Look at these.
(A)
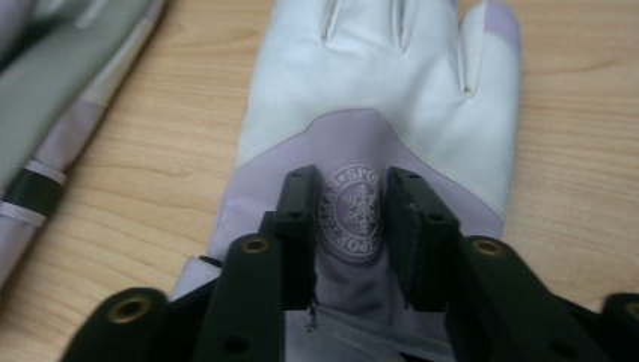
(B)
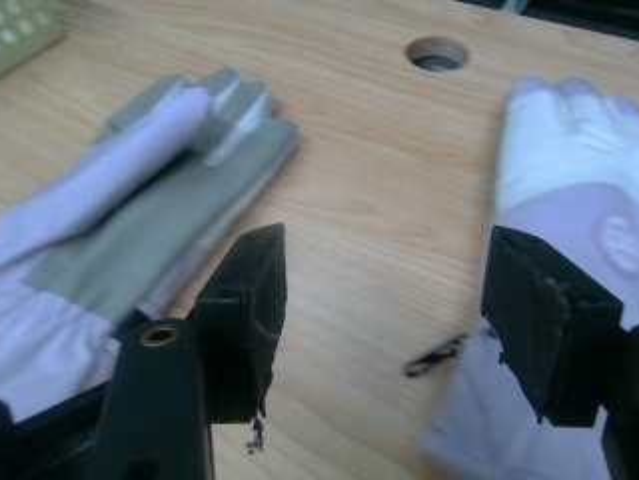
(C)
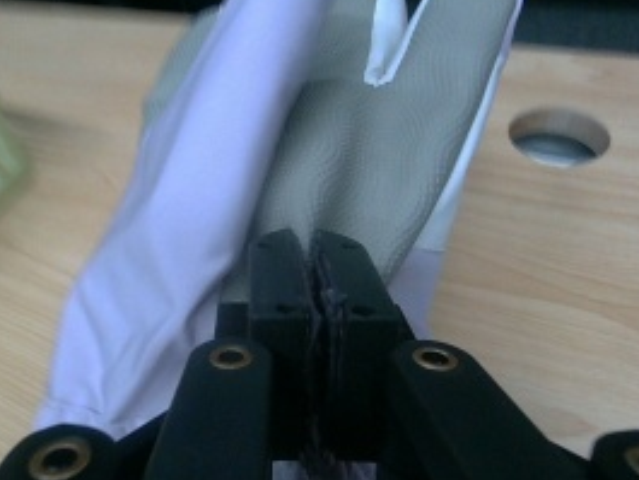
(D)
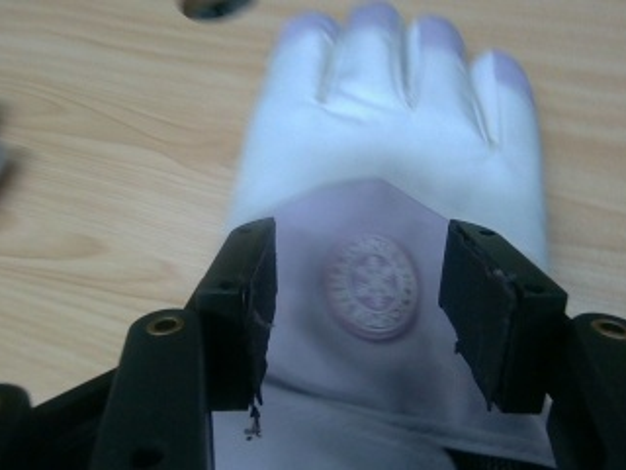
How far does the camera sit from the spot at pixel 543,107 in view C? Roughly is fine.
32 cm
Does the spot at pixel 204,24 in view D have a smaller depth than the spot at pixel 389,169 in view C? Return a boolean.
false
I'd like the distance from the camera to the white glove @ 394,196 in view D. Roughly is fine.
13 cm
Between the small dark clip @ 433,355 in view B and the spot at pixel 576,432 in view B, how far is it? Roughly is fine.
6 cm
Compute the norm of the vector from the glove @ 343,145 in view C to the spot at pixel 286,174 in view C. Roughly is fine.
2 cm
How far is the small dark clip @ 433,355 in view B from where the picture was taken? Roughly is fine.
19 cm
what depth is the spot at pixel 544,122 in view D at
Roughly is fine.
18 cm
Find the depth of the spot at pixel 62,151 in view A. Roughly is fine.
15 cm
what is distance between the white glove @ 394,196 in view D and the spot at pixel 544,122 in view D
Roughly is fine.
9 cm
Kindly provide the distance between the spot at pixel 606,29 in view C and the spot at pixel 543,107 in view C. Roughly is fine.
141 cm
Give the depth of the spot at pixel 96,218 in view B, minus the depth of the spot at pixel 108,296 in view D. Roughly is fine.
5 cm
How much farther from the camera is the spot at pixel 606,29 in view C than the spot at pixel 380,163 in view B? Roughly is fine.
123 cm
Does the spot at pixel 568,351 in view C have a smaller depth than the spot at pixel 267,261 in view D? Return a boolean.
false
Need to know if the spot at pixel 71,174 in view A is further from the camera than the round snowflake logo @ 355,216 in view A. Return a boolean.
true
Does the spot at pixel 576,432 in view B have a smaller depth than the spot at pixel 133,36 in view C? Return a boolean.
true
